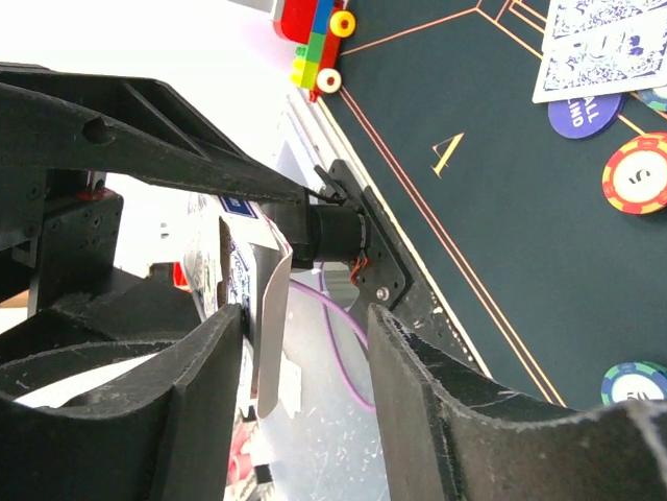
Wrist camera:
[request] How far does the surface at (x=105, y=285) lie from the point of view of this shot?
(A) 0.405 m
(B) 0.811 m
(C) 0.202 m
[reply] (C)
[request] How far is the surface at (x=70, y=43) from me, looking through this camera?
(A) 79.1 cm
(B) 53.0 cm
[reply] (B)
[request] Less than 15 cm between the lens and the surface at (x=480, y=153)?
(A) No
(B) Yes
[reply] (A)
